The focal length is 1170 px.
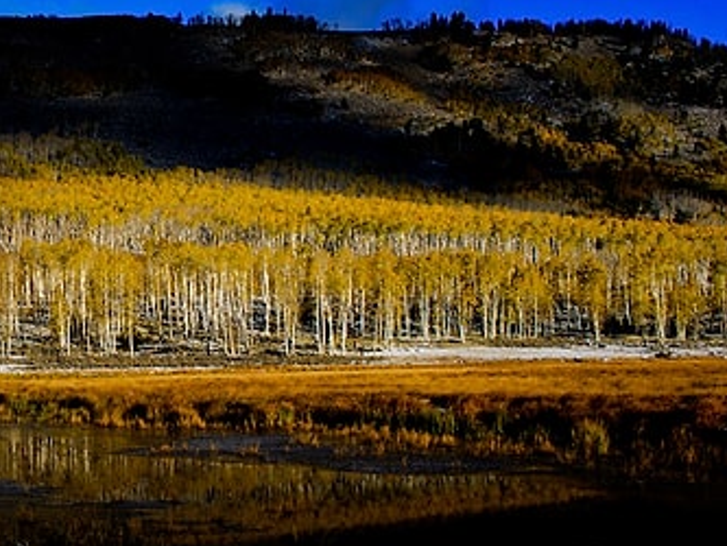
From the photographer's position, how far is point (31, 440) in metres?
37.1

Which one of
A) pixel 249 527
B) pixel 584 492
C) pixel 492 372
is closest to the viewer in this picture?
pixel 249 527

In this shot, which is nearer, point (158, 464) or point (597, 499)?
point (597, 499)

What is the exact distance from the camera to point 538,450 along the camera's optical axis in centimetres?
3275

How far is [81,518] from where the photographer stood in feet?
70.4

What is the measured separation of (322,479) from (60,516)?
728cm

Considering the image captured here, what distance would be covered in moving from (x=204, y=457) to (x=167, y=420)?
1190cm

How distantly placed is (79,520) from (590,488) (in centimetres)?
1120

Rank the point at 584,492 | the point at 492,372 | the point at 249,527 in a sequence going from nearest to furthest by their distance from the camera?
the point at 249,527, the point at 584,492, the point at 492,372

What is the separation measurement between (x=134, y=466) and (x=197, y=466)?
5.43 feet

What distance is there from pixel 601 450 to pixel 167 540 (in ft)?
52.1

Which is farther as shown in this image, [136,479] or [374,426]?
[374,426]

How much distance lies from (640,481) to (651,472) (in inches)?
57.2

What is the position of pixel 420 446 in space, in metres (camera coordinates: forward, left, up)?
(34.33, -1.63, -5.06)

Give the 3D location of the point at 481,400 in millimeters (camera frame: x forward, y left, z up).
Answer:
(40874, -4035, -4409)

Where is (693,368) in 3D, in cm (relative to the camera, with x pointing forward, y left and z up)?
(6666, -1812, -526)

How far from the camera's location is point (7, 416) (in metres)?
47.4

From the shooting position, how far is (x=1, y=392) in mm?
55751

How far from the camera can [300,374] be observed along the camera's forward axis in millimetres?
70964

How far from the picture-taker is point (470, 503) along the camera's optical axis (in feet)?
78.3

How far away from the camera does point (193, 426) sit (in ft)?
136

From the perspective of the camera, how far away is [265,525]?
2105 centimetres

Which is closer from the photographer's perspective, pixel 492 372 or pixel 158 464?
pixel 158 464
